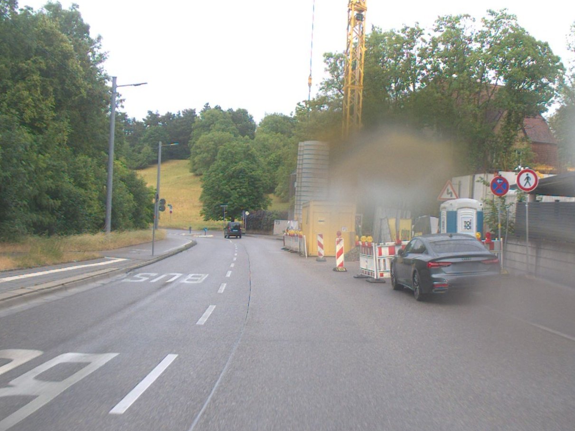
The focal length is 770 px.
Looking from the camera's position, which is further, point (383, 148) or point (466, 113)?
point (466, 113)

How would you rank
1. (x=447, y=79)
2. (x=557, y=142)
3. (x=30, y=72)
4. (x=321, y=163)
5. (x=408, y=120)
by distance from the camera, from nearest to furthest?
1. (x=30, y=72)
2. (x=321, y=163)
3. (x=408, y=120)
4. (x=447, y=79)
5. (x=557, y=142)

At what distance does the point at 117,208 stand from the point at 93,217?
23.8ft

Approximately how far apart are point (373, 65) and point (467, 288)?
3896 centimetres

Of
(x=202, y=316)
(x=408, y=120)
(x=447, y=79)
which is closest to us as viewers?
(x=202, y=316)

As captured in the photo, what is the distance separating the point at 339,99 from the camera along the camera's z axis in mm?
59815

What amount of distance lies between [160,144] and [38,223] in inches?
1624

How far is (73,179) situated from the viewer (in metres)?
40.8

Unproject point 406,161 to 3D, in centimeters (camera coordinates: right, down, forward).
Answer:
(860, -371, 5520)

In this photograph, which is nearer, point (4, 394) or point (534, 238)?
point (4, 394)

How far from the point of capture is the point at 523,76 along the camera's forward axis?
54.1 meters

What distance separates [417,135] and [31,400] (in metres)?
50.6

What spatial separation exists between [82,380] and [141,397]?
968 mm

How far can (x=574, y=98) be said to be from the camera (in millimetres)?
62994

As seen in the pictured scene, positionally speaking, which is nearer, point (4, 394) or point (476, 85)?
point (4, 394)

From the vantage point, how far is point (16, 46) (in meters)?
28.6

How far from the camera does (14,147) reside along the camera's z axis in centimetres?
3034

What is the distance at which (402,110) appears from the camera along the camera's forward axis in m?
54.5

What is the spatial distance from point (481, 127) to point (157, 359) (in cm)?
5119

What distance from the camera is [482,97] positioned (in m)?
57.0

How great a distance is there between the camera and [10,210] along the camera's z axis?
31.1 m

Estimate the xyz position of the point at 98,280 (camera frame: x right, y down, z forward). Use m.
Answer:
(-5.03, 1.64, 20.46)

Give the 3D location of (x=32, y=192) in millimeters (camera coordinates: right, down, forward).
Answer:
(-10948, -923, 33108)
